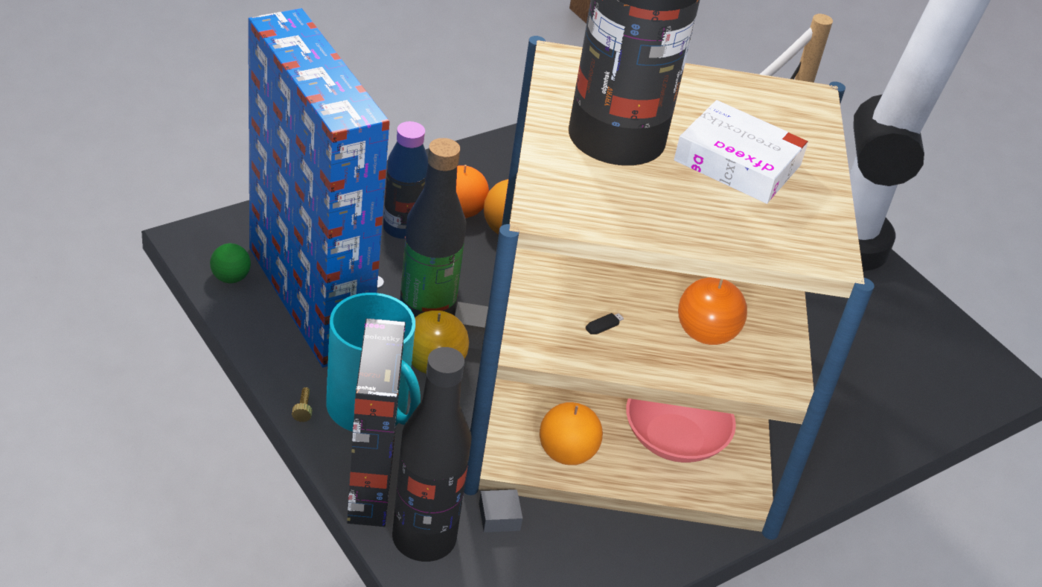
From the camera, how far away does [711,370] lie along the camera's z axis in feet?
4.26

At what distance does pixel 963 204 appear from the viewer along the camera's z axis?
2.92 m

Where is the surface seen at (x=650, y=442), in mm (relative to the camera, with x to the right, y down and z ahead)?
(128, 147, 1427)

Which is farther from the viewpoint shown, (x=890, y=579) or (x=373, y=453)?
(x=890, y=579)

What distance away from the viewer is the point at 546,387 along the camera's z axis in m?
1.47

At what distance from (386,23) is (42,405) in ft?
4.17

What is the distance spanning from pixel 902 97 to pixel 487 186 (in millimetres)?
471

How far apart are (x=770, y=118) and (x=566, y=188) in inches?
9.28

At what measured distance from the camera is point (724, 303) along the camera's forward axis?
1286mm

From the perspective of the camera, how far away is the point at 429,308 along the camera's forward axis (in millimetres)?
1497

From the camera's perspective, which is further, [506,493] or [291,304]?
[291,304]

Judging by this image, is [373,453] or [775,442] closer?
[373,453]

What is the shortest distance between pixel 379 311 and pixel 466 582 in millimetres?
282

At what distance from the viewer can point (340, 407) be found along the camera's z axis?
1.41 m

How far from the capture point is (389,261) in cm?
161.1

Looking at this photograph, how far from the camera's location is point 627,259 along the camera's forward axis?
117.8cm

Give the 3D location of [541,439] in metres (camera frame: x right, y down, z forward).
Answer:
(0.020, 0.139, 1.383)
